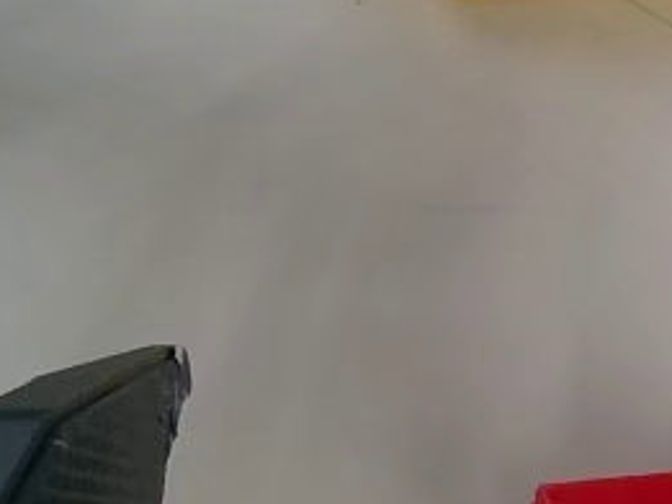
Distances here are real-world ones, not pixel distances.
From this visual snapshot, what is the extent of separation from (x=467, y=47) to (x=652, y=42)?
7.6cm

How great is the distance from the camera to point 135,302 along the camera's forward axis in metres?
0.284

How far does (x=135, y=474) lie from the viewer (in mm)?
89

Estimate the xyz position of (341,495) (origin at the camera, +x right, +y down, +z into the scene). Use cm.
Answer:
(0.1, 5.6, 23.2)

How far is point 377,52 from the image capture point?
1.287 ft

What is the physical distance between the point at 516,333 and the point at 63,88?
0.610 feet

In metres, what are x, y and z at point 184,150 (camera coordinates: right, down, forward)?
(-0.047, -0.032, 0.339)

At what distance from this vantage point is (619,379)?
0.256 meters

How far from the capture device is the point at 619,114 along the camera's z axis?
361 mm

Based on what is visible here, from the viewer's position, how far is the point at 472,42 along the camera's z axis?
401mm

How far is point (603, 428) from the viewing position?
0.243m

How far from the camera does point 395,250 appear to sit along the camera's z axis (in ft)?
0.983

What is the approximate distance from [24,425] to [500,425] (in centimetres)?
18.3

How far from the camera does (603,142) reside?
0.346 meters

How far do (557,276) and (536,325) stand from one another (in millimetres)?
23

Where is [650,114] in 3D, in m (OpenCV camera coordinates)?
(0.113, -0.050, 0.361)

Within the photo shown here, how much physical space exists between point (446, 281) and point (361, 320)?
2.9 cm
